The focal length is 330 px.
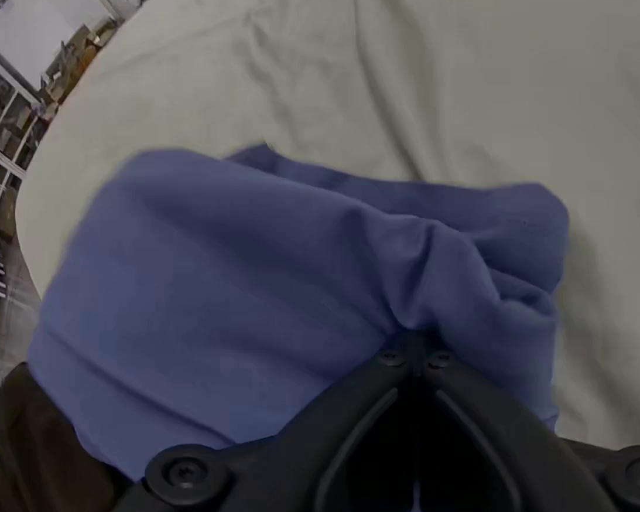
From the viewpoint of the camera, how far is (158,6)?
1.694ft

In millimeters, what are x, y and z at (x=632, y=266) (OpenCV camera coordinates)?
(104, 9, 79)

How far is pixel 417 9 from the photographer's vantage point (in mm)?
157

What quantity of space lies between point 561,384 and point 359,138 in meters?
0.135

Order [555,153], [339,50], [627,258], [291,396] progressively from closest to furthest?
1. [627,258]
2. [555,153]
3. [291,396]
4. [339,50]

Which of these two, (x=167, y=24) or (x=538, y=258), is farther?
(x=167, y=24)

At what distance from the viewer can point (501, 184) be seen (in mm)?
110

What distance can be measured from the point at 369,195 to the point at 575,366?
10.4 cm

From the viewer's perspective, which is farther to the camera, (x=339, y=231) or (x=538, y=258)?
(x=339, y=231)

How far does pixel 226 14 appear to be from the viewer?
0.936ft

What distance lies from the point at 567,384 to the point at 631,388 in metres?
0.024

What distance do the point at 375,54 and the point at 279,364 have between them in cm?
16.3

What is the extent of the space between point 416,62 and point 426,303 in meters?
0.122

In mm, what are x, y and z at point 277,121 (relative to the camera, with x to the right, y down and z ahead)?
(-27, -75, 181)

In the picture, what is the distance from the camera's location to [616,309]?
0.080 m

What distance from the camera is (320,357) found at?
0.416 ft

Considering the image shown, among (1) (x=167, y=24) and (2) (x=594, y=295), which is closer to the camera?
(2) (x=594, y=295)

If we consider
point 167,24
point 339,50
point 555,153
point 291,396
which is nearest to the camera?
point 555,153

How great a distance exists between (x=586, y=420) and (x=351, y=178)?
0.134 m

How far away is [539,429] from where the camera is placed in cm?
6.0

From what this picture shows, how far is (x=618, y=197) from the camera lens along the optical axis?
8.5cm

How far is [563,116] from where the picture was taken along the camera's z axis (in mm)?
102

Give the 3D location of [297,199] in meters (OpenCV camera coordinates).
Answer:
(-0.009, -0.021, 0.127)
